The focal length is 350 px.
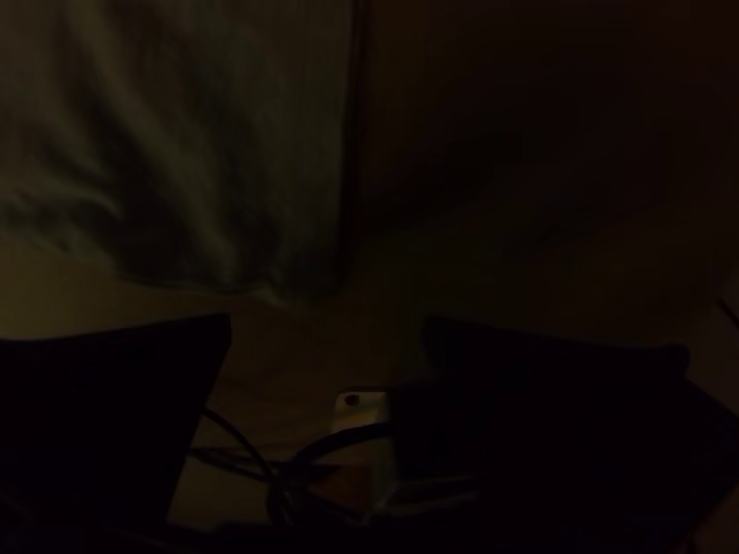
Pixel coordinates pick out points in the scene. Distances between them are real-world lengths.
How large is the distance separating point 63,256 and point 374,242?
14.7 cm

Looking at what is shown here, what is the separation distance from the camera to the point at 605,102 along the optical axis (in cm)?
10.0

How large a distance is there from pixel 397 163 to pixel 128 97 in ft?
0.313

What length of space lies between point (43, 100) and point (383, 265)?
153mm

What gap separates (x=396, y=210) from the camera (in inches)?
4.82

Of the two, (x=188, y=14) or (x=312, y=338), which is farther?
(x=312, y=338)

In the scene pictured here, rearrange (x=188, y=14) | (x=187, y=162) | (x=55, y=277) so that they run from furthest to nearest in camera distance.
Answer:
1. (x=55, y=277)
2. (x=187, y=162)
3. (x=188, y=14)

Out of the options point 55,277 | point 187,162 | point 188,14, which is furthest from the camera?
point 55,277

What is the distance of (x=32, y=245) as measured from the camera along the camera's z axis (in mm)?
115

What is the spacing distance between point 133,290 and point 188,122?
8.6cm

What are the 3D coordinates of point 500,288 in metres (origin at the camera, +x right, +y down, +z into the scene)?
(0.058, 0.006, 0.149)

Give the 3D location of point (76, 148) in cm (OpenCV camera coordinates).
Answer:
(-11.0, -4.6, 9.2)

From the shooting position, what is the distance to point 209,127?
0.097 meters

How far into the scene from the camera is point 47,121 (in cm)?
8.3

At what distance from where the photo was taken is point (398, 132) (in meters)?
0.105

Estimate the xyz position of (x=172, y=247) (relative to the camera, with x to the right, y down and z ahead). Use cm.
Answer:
(-7.6, -1.0, 12.2)

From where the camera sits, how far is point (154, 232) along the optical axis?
11.8 cm

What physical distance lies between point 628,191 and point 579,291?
56 mm

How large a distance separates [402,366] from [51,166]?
18.7cm

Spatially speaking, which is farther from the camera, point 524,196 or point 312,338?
point 312,338

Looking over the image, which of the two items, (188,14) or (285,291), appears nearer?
(188,14)

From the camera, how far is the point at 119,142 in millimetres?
94

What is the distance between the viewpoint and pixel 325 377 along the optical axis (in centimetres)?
17.5
